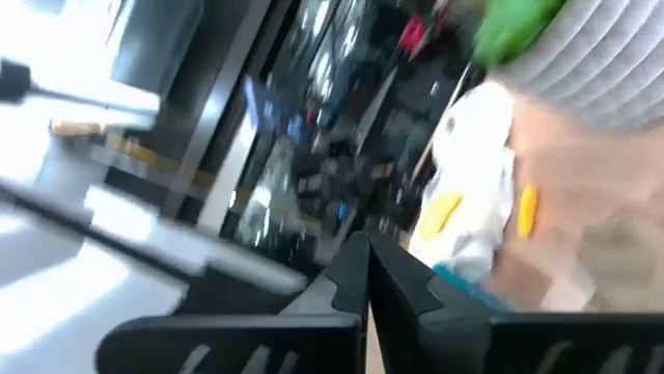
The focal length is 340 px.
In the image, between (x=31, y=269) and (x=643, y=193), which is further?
(x=31, y=269)

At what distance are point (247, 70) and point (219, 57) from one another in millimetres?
281

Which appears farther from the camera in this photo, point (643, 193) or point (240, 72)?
point (240, 72)

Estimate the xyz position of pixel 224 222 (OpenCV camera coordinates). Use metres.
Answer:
(-1.210, 0.373, 3.572)

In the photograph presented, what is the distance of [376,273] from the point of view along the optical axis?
0.283 ft

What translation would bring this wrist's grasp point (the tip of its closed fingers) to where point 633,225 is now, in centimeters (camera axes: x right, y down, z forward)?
(21.4, 1.1, 14.5)

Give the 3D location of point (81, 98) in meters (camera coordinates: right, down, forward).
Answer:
(-2.150, -0.748, 2.784)

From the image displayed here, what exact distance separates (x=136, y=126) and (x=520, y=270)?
3.795 meters

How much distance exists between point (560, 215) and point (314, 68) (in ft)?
10.999

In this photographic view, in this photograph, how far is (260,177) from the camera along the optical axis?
3504mm

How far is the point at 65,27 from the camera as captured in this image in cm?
238.9

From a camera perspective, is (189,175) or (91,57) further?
(189,175)

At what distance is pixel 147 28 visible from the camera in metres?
2.917

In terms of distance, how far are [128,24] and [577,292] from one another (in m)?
3.532

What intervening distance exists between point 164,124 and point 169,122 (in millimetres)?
57

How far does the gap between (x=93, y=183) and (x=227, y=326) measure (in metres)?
4.190

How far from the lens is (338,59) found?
11.097 feet

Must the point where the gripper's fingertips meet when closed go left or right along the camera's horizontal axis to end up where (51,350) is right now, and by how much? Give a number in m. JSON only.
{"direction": "left", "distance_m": 1.857}

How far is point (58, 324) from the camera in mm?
2288

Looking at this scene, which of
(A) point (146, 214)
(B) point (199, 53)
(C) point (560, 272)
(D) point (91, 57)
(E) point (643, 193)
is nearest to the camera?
(E) point (643, 193)

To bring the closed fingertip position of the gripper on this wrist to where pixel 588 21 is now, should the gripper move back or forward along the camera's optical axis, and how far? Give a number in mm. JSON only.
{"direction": "forward", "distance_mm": 134}

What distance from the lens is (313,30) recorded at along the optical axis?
10.948ft

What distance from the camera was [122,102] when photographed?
9.995 ft

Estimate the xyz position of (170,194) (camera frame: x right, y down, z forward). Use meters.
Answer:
(-1.752, 0.073, 3.497)

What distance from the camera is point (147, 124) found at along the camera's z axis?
334.7 centimetres

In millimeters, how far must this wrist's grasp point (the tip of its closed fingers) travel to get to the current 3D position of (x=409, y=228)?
648

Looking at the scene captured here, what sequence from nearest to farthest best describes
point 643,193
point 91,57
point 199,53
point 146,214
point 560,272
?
point 643,193, point 560,272, point 91,57, point 199,53, point 146,214
